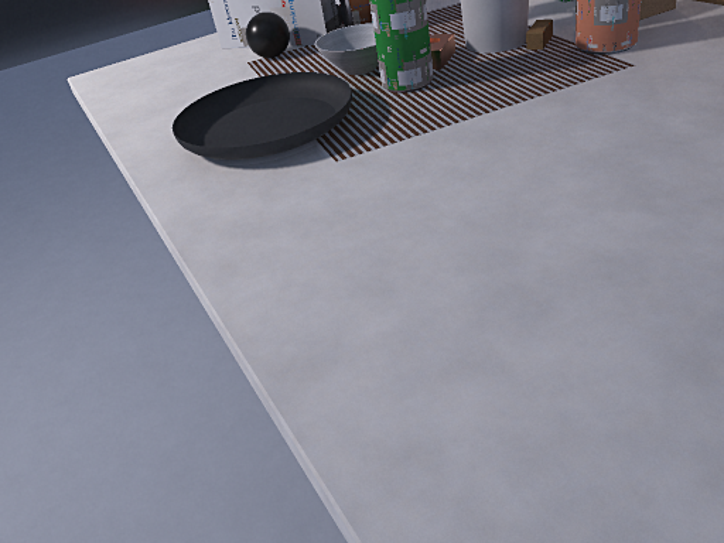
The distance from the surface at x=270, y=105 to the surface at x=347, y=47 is 16.4 centimeters.
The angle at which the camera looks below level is 35 deg.
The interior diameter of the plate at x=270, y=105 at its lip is 21.3 centimeters.
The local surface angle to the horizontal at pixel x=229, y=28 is 90 deg.
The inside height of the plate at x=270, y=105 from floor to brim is 2.5 centimeters.
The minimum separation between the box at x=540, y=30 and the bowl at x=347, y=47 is 16.9 centimeters.
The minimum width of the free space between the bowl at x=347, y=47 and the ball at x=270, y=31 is 9.5 centimeters.
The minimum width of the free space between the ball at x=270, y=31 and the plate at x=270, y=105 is 13.9 centimeters.
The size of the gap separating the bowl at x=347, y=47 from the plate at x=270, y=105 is 3.5 centimeters.
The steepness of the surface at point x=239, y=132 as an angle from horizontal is 0 deg.
